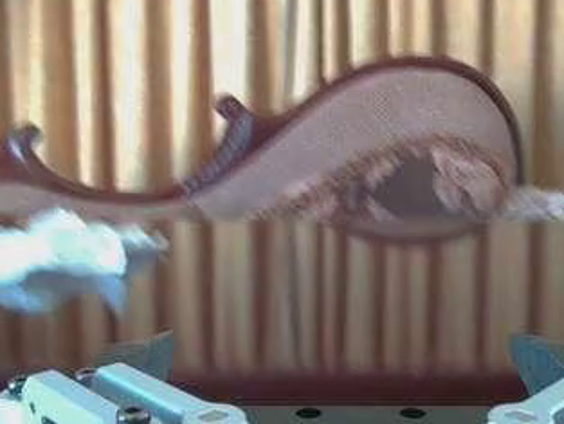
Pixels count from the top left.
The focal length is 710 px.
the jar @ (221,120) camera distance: not in the image
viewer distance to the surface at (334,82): 1.92 m
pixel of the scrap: (31,260)
